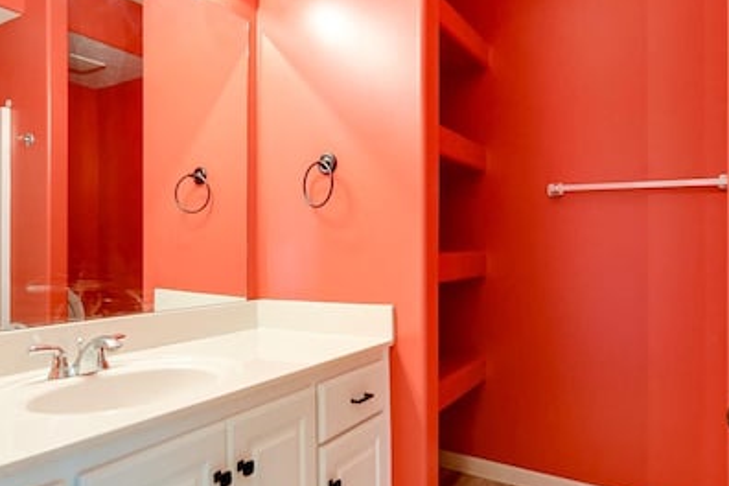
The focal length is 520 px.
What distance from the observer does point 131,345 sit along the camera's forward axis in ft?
4.64

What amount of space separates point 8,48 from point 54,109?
0.58ft

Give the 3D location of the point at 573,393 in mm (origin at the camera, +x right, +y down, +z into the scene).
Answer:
(861, 632, 2297)

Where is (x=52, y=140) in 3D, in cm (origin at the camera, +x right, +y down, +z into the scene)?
(-83, -27, 132)

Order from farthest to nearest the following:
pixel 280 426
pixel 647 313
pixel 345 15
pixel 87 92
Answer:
pixel 647 313 > pixel 345 15 > pixel 87 92 > pixel 280 426

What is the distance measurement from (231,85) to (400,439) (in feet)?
4.31

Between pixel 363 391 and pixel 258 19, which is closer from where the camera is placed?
pixel 363 391

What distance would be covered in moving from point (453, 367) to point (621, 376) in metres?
0.66

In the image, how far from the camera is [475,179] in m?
2.50

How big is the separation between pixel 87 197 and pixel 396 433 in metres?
1.14

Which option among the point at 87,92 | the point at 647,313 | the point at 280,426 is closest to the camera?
the point at 280,426

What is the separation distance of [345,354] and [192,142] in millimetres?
917

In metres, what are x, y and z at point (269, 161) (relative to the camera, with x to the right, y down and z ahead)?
(-0.34, -0.29, 1.84)

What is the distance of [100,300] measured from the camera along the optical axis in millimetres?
1422

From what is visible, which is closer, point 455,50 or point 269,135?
point 269,135

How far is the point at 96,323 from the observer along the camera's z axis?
1.35 m

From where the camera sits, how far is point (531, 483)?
7.76 ft

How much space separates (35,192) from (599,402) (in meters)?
2.19

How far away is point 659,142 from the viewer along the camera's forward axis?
7.09 feet

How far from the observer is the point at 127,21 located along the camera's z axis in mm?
1541

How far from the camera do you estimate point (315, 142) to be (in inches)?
68.7

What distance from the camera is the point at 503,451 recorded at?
7.97ft

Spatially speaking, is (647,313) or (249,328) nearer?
(249,328)
